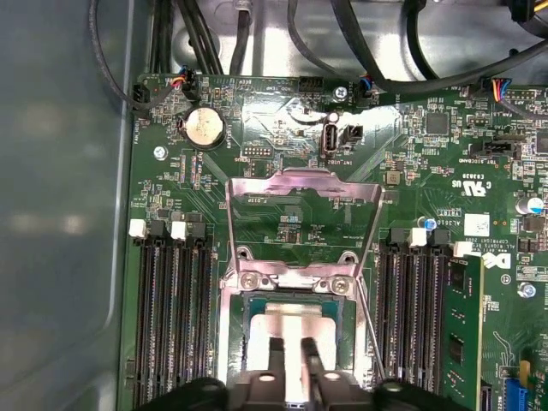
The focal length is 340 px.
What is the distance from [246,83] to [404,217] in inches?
4.34

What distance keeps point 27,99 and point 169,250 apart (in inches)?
3.56

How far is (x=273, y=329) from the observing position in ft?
0.551

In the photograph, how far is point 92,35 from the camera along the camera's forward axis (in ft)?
0.466

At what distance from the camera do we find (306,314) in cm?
16.9

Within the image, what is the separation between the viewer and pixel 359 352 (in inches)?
6.84

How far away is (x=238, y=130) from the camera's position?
0.181m

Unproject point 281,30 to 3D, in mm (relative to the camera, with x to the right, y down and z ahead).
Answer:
(4, -105, 197)

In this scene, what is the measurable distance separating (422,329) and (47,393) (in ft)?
0.556

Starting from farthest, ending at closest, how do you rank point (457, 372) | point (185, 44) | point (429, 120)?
point (185, 44) → point (429, 120) → point (457, 372)

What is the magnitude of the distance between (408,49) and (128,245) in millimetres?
190

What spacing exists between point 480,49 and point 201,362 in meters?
0.233

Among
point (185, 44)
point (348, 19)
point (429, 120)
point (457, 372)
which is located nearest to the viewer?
point (348, 19)

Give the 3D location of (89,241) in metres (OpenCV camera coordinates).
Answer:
(-0.083, 0.015, 0.151)

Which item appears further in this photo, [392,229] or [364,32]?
[364,32]

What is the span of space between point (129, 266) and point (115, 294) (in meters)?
0.015

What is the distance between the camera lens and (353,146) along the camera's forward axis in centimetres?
18.0

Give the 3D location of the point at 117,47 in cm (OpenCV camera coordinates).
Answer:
(-7.8, -8.1, 16.7)

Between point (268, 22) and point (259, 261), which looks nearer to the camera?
point (259, 261)

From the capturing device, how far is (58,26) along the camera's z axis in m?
0.123

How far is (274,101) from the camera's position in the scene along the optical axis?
18.1 centimetres

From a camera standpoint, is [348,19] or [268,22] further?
[268,22]

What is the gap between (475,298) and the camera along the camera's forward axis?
0.146 meters
